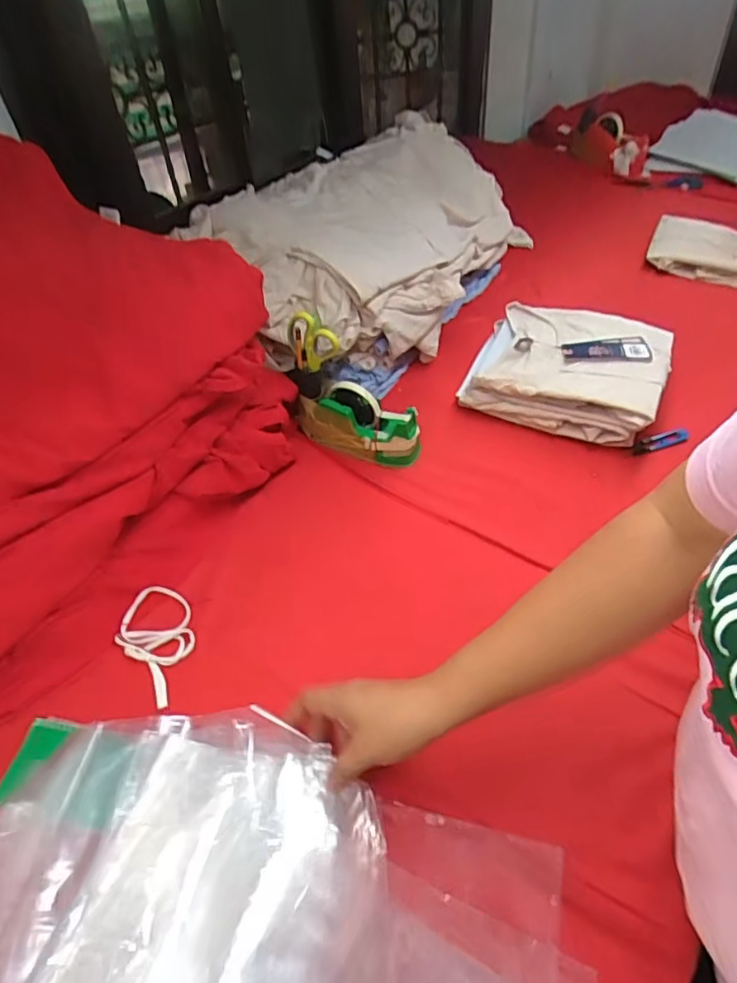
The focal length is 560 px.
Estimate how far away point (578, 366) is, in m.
0.825
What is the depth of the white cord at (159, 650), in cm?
62.7
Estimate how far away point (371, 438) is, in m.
0.783
